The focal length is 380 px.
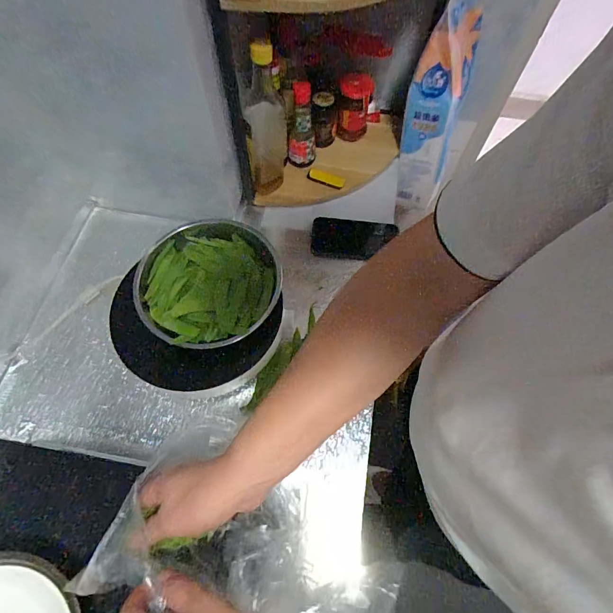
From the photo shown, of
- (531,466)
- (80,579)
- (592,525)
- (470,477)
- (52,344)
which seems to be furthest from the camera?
(52,344)

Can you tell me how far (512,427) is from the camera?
259 mm

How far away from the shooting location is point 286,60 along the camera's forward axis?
57.8 cm

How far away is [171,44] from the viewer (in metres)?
0.487

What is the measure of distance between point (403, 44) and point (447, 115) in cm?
15.3

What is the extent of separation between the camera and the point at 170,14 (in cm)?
45.3

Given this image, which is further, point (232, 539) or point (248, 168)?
point (248, 168)

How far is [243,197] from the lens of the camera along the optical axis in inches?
28.76

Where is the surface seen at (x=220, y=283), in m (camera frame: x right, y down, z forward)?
(-0.127, -0.035, 0.562)

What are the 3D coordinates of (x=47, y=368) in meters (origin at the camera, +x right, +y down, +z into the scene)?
(-0.412, 0.099, 0.604)

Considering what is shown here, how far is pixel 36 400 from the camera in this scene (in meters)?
0.581

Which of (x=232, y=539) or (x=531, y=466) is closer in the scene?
(x=531, y=466)

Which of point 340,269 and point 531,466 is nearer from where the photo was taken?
point 531,466

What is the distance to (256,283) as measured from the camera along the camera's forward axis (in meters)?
0.577

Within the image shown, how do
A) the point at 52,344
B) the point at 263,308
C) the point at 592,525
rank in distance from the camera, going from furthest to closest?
1. the point at 52,344
2. the point at 263,308
3. the point at 592,525

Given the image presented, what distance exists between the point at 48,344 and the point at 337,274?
49.6 cm

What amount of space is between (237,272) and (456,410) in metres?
0.374

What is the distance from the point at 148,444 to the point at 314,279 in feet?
1.203

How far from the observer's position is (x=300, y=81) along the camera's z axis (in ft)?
2.108

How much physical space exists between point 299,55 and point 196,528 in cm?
62.9

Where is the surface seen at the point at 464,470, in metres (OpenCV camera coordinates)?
(0.130, 0.135, 0.312)

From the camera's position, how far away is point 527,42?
704mm

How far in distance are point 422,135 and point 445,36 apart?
0.161m
